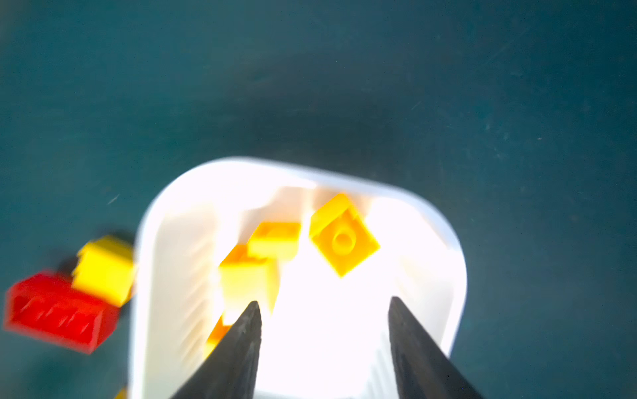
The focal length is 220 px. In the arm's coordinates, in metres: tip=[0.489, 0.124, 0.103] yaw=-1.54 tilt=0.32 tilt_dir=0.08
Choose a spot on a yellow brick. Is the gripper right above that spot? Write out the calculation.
Yellow brick: pixel (342, 236)
Spot straight below the gripper: (319, 235)
Error right in the image ≈ 0.014 m
Error up in the image ≈ 0.017 m
Image right, in the arm's axes = (cos(yaw), sin(yaw)) = (cos(-1.54), sin(-1.54)) = (0.031, -1.000)
Image up, in the arm's axes = (-sin(yaw), cos(yaw)) = (1.000, 0.031)
Move = error right × image right + error up × image up = 0.014 × (0.031, -1.000) + 0.017 × (1.000, 0.031) = (0.017, -0.013) m
Target = tip + move = (0.489, 0.124) + (0.017, -0.013) = (0.506, 0.111) m
Distance to move = √(0.017² + (-0.013)²) = 0.021 m
Lined up (within 0.02 m)? 0.021 ≥ 0.02, so no
